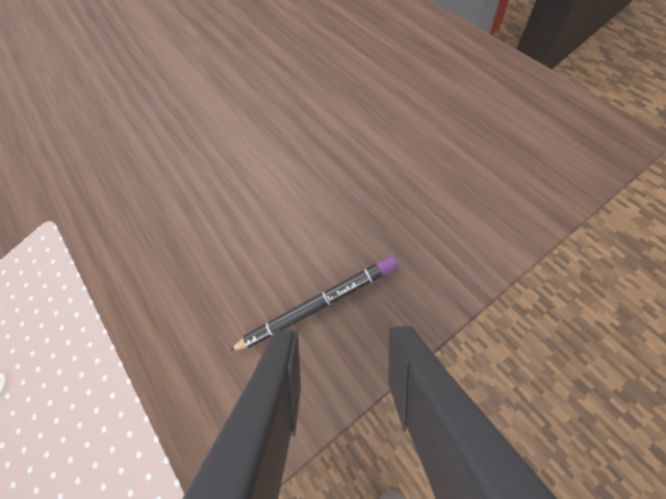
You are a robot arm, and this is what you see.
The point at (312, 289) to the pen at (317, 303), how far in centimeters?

about 1.6 cm

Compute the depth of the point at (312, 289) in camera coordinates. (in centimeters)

about 21.9 cm

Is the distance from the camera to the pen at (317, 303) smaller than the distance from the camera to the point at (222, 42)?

yes

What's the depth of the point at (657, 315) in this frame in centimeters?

about 93.3 cm

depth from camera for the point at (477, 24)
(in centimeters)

about 82.7 cm

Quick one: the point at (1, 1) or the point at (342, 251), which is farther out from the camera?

the point at (1, 1)

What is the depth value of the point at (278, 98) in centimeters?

about 27.8 cm

